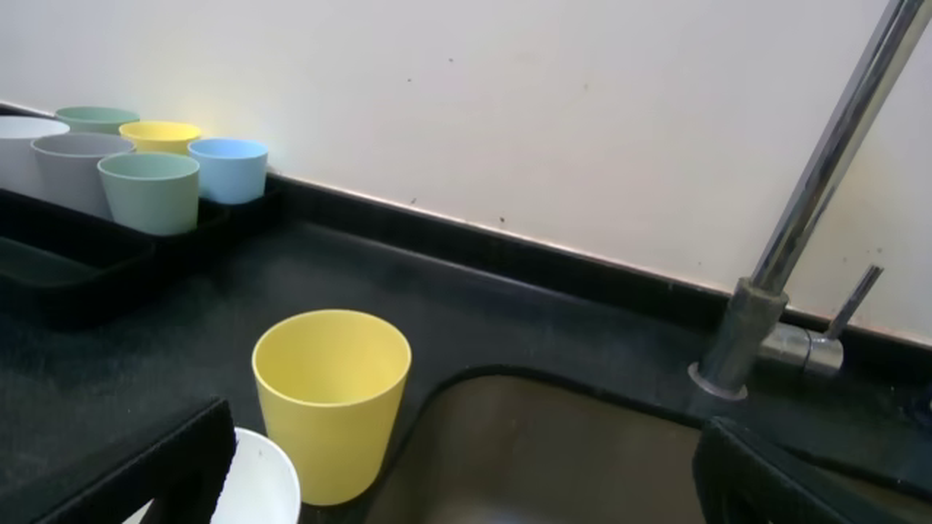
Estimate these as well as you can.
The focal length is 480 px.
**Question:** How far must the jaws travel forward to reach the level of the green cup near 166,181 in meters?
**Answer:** 0.304 meters

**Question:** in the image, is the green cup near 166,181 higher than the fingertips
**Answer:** Yes

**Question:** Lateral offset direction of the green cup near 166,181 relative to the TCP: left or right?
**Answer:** Left

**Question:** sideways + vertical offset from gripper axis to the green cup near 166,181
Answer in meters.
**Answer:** 0.254 meters to the left, 0.051 meters down

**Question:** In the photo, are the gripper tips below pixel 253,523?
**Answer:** No

